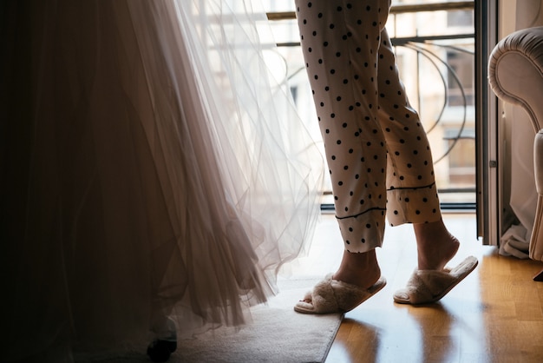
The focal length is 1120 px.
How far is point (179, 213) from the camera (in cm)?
243.6
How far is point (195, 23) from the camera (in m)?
2.591
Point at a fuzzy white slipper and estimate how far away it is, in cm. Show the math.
Position in the image: (336, 296)
Opposite edges: (294, 306), (386, 283)
Size in pixels = √((386 − 294)² + (306 − 283)²) = 95 px
Real size ≈ 24.0 cm
Depth = focal length × real size ÷ size in pixels = 1120 × 24.0 ÷ 95 = 282.9 cm
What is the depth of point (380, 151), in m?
2.765
